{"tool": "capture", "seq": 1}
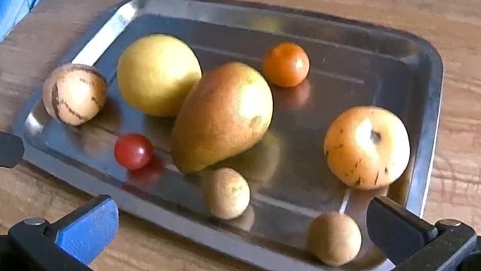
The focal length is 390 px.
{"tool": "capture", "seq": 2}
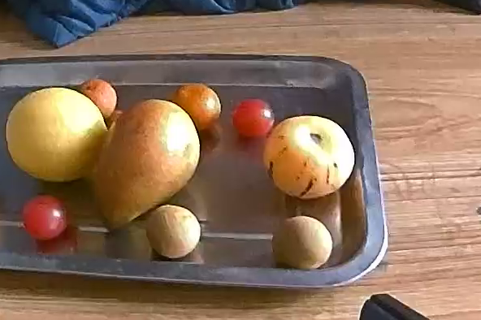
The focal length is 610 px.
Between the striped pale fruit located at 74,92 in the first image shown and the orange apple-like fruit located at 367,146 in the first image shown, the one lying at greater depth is the striped pale fruit.
